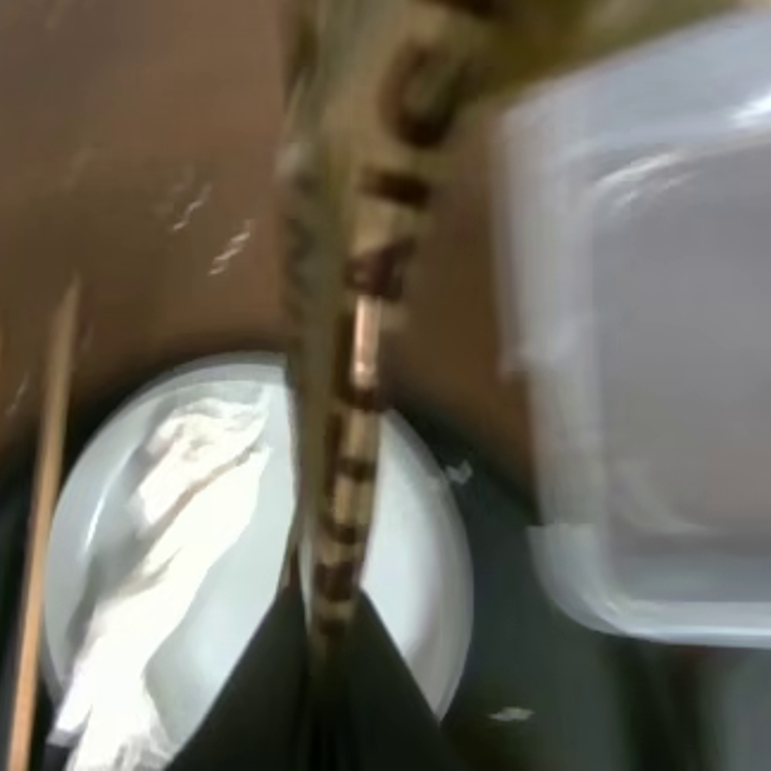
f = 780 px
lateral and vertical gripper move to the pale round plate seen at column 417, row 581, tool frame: Right by 0.037 m, down by 0.140 m
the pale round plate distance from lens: 0.301 m
